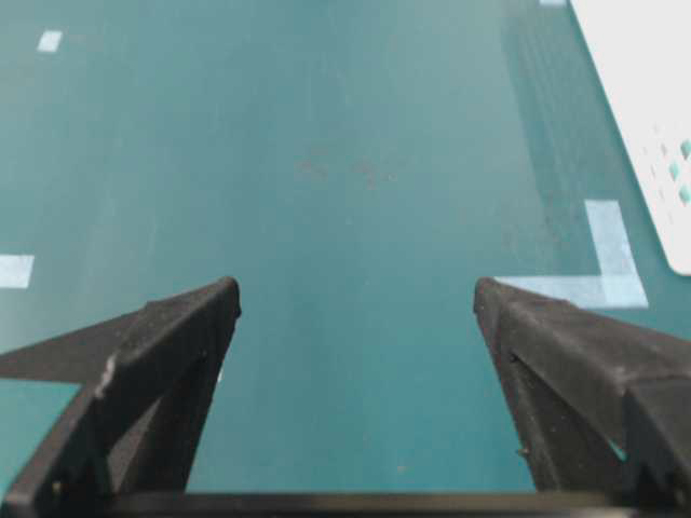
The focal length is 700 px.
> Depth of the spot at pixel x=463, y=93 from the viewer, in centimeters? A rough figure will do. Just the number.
42
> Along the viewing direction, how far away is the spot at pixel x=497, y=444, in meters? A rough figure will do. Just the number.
0.30
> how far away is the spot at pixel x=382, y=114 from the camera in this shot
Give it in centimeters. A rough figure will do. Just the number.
40
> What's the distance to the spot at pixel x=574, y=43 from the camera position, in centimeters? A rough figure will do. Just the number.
45
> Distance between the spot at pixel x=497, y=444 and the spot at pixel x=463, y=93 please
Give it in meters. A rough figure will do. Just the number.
0.21
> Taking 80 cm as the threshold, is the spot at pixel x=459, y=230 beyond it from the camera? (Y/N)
N.
